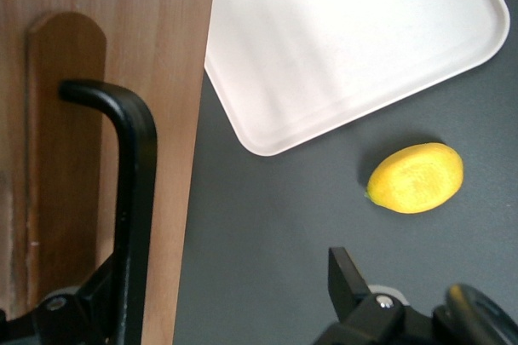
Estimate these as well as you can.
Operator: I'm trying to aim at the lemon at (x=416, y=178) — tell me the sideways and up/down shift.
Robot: 6.1 in to the right; 0.1 in up
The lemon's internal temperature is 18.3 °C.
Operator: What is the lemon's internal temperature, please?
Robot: 18.3 °C
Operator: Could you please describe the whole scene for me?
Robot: A yellow lemon rests on a plain grey surface, below a white tray with rounded corners that is partly cut off at the top. A brown panel with a curved black bar in front of it fills the left side. Black mechanical parts are visible along the bottom edge.
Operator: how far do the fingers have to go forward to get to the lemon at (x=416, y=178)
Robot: 5.2 in
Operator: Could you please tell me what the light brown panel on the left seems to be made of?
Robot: It seems to be made of wood, judging by its colour and grain.
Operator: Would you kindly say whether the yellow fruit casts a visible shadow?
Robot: Yes, a soft dark shadow is visible beside its upper left side.
